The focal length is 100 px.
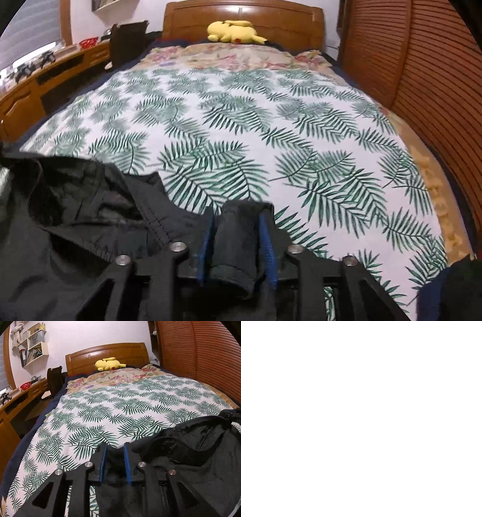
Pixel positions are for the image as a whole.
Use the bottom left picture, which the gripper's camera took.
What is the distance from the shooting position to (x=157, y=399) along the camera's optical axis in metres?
0.535

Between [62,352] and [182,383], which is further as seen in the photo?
[62,352]

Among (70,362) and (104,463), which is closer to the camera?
(104,463)

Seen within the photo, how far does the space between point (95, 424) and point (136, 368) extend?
1.317m

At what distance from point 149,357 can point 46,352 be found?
1.980 metres

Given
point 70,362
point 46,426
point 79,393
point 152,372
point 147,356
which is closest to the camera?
point 46,426

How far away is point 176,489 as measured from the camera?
0.158 ft

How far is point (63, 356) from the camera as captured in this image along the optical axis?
4.335ft

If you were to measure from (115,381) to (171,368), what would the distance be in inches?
34.79

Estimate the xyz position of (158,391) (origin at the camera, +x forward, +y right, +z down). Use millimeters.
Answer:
(619, 257, -184)

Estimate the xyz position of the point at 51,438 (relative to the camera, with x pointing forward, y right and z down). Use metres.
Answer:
(0.371, -0.311, 0.089)

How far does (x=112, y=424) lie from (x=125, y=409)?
0.427 feet

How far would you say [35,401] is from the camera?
3.509ft

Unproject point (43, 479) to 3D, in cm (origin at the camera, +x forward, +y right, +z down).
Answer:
(20.3, -24.6, 19.6)

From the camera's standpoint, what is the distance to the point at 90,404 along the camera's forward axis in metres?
0.602

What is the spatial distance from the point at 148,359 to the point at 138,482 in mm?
1998

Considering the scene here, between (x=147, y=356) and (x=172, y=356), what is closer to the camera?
(x=172, y=356)

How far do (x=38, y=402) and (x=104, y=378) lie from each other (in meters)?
1.068

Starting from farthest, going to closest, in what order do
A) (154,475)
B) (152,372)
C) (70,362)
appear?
(70,362) → (152,372) → (154,475)

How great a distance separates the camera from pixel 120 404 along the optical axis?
0.551 meters

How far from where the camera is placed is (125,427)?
0.387 meters

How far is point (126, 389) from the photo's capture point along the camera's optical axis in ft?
2.466

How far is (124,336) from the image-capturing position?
136.7 cm
